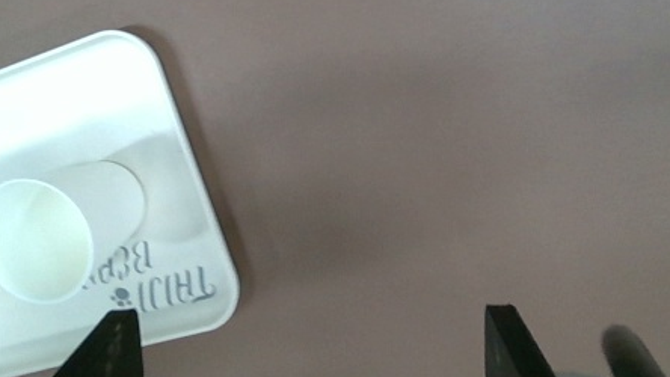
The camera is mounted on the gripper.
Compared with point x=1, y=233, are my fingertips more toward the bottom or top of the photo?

bottom

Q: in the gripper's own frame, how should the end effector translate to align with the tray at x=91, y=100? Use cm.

left by 16.9, then up by 3.3

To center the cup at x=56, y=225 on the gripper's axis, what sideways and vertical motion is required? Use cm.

left by 18.4, then down by 4.8

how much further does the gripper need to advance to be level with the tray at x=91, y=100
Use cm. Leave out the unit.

25.2

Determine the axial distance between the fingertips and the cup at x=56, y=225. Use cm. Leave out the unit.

22.2

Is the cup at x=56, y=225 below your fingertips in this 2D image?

no

